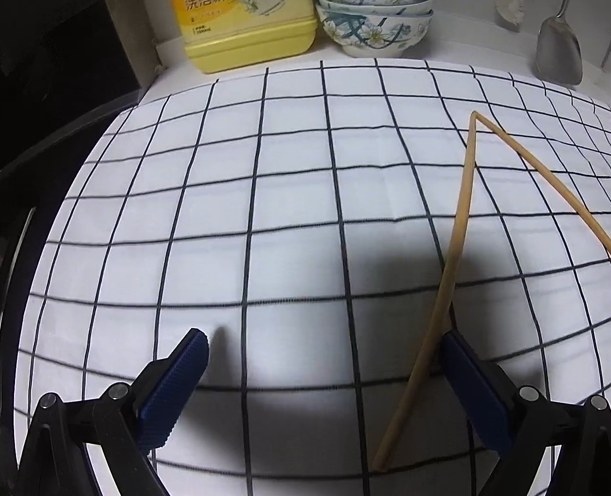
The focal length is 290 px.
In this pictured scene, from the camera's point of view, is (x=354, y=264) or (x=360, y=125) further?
(x=360, y=125)

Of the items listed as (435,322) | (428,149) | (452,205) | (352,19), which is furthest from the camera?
(352,19)

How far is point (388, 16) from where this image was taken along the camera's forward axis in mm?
179

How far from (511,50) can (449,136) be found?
30.1 centimetres

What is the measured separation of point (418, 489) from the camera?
0.256 feet

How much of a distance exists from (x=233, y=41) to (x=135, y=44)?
0.432 ft

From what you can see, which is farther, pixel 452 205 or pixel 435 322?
pixel 452 205

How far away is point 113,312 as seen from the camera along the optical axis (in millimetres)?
130

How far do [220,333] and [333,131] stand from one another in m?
0.142

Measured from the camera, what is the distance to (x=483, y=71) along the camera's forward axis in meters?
0.197

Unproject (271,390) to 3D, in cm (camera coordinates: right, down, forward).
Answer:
(-1.5, 5.8, 10.8)

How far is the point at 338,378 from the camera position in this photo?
0.354 ft

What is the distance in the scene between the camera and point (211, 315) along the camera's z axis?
12.7 cm

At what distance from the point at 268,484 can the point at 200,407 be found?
0.044 m

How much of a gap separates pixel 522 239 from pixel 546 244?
1.9cm

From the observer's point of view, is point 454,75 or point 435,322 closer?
point 435,322

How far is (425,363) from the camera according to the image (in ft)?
0.346

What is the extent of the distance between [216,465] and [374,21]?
12.44 inches

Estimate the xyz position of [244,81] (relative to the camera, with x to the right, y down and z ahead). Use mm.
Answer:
(-53, -140, 211)

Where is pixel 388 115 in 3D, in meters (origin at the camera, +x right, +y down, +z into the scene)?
(0.058, -0.096, 0.185)

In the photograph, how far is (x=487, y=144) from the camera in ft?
0.548

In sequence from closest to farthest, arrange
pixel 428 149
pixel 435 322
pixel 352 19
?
pixel 435 322 → pixel 428 149 → pixel 352 19

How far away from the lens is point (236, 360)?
0.116 m
